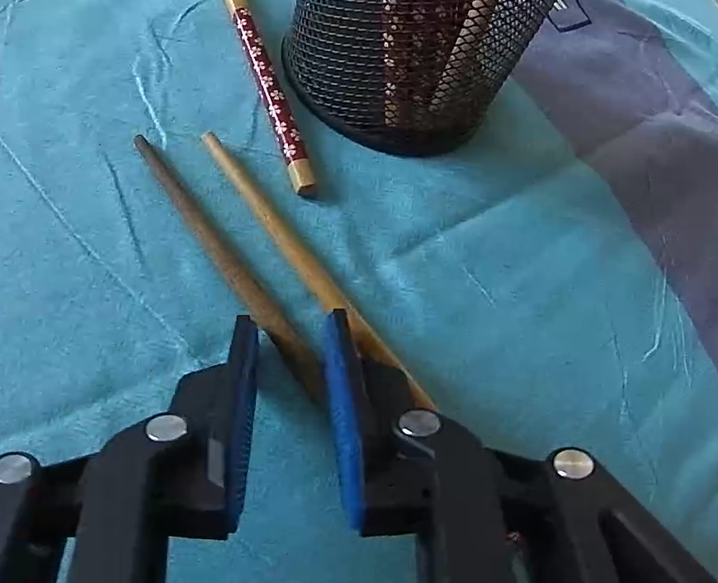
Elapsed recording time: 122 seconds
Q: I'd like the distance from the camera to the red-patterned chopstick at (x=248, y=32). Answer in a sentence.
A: That's 16.0 cm.
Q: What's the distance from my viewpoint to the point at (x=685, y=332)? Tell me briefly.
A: 17.9 cm.
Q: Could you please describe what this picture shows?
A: An open gripper with blue pads is positioned over wooden chopsticks on a teal cloth, near a patterned chopstick and a black mesh cup containing more sticks.
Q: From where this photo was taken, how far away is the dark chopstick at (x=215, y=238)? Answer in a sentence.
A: I'd say 13.6 cm.
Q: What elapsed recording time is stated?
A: 122 seconds
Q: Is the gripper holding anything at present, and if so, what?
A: The gripper does not appear to be holding anything, as its jaws are open.
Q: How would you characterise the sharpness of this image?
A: Slightly soft, but objects are recognisable
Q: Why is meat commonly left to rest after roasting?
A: Resting helps the meat retain its juices when it is carved.
